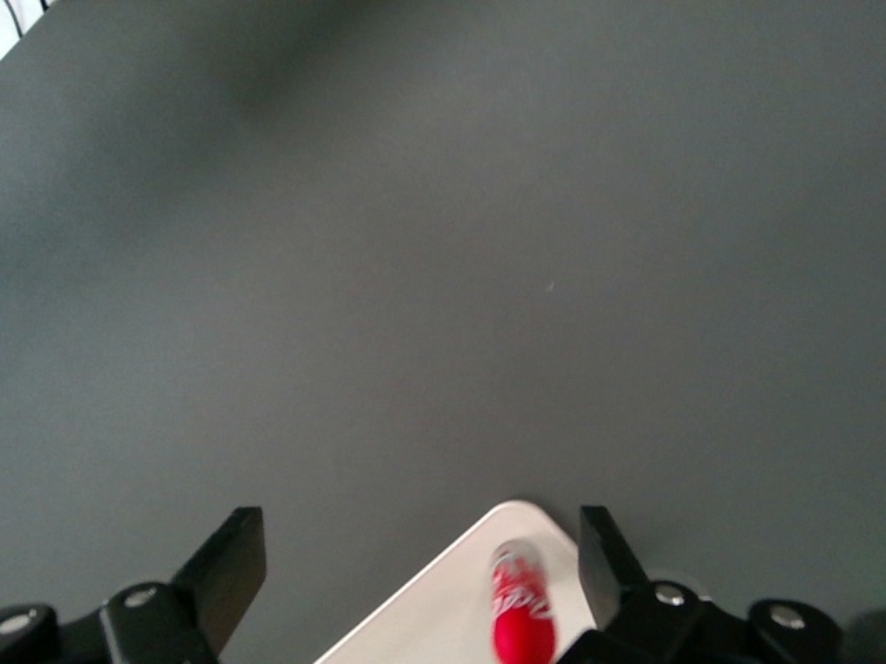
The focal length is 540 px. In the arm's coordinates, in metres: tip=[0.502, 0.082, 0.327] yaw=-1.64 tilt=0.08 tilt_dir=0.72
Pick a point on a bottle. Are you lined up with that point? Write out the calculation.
Bottle: at (523, 609)
Spot straight below the gripper: (462, 364)
Error right in the image ≈ 0.048 m
Error up in the image ≈ -0.180 m
Image right, in the arm's axes = (cos(yaw), sin(yaw)) = (cos(-1.64), sin(-1.64)) = (-0.069, -0.998)
Image up, in the arm's axes = (-sin(yaw), cos(yaw)) = (0.998, -0.069)
Move = error right × image right + error up × image up = 0.048 × (-0.069, -0.998) + (-0.180) × (0.998, -0.069) = (-0.183, -0.035) m
Target = tip + move = (0.502, 0.082) + (-0.183, -0.035) = (0.319, 0.047) m
Length of the move = √((-0.183)² + (-0.035)²) = 0.186 m
Lined up (within 0.02 m)? 0.186 ≥ 0.02, so no
